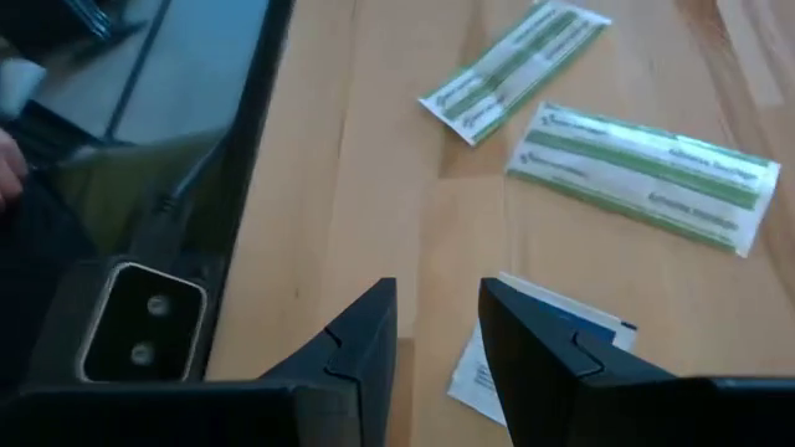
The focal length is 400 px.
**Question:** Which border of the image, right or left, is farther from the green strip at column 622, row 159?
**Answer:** Left

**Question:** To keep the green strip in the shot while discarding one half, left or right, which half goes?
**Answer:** Left

